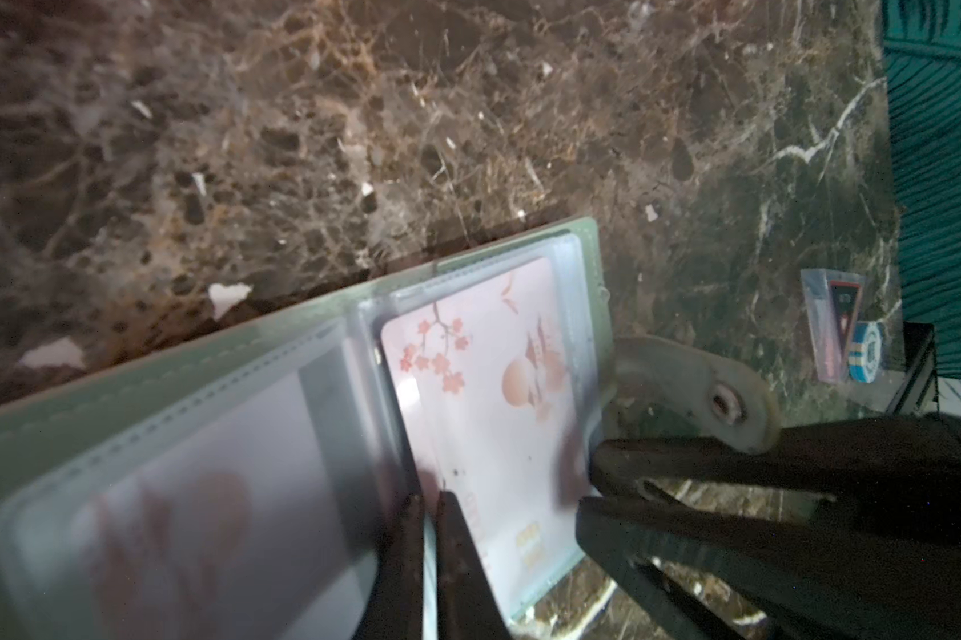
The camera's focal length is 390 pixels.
The estimated length of the pink VIP card located at (477, 355) is 8.7 cm.
